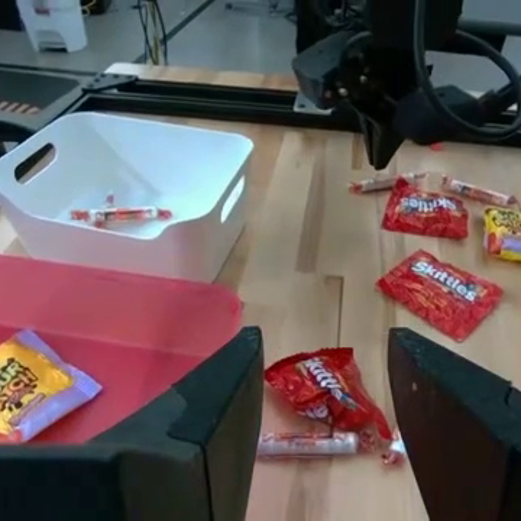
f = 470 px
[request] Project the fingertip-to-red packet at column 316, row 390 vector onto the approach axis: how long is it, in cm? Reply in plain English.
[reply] Something like 16.0 cm.
